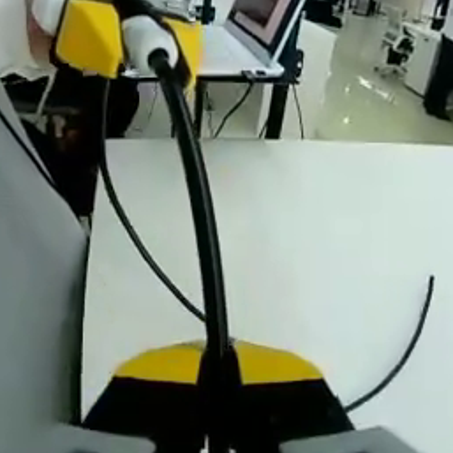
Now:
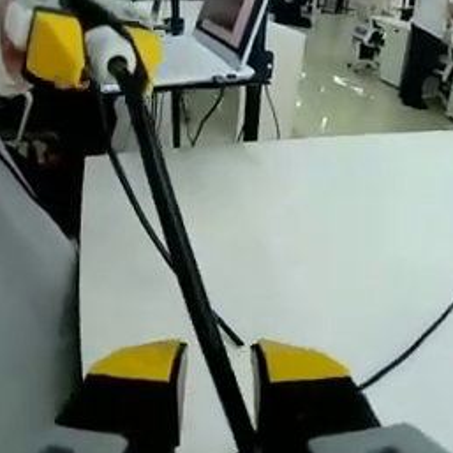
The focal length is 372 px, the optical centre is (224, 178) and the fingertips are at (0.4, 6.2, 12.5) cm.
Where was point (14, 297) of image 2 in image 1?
[22, 279]
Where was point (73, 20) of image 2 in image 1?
[109, 7]
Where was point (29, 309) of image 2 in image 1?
[35, 291]
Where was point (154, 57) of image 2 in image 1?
[195, 52]
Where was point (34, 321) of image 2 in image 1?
[39, 303]
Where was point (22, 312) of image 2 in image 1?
[28, 295]
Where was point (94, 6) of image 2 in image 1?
out of view
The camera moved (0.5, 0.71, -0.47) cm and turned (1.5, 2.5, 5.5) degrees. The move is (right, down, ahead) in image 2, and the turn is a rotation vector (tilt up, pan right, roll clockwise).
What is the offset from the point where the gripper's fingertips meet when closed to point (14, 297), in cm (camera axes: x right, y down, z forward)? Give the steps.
In image 1: (22, 279)
Lens distortion: too large to triangulate
Depth: about 29.1 cm
Right of the camera: about -19.3 cm
Down from the camera: about 10.9 cm
Offset = (right, down, depth) - fingertips = (-19.3, 10.9, 29.1) - (0.4, 6.2, 12.5) = (-19.7, 4.7, 16.6) cm
Would the fingertips close on that exact spot? no
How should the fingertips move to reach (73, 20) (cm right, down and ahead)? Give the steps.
In image 1: (109, 7)
Lens distortion: too large to triangulate
Depth: about 15.1 cm
Right of the camera: about -7.0 cm
Down from the camera: about -7.3 cm
Offset = (right, down, depth) - fingertips = (-7.0, -7.3, 15.1) - (0.4, 6.2, 12.5) = (-7.4, -13.5, 2.6) cm
Would the fingertips close on that exact spot? no
